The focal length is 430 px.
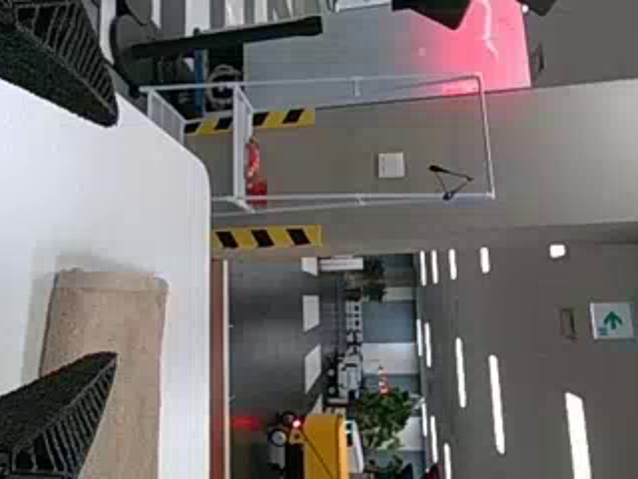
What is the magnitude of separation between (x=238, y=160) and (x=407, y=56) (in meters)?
1.074

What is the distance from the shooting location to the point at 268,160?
7.389ft

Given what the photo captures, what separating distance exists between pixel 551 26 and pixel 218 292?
3691 mm

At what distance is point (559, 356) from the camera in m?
4.063

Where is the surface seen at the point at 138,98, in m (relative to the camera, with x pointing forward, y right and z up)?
(1.974, -0.852, 0.663)

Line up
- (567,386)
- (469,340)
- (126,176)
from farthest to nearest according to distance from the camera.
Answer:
(469,340)
(567,386)
(126,176)

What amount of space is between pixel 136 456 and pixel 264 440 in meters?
4.114

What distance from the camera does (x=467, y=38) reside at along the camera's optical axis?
225.9 centimetres

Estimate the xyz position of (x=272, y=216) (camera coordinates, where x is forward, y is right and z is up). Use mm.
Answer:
(2184, -241, 116)

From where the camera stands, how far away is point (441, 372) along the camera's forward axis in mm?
10394

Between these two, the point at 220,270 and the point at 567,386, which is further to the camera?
the point at 567,386

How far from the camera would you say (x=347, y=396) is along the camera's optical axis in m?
9.292

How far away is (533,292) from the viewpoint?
4.612m

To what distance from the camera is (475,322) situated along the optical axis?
721.8cm

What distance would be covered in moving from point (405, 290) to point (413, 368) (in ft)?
8.211

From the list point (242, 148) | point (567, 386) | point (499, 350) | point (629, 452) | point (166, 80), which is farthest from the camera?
point (499, 350)

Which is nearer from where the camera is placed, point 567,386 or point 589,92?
point 589,92

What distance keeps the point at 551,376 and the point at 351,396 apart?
223.96 inches

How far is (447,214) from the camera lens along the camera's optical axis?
2.095 metres

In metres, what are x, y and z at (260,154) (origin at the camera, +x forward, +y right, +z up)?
(2.264, -0.314, 0.447)

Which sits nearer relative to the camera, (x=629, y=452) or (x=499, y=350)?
(x=629, y=452)

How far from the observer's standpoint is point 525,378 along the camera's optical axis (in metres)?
4.967

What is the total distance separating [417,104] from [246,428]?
283.5cm
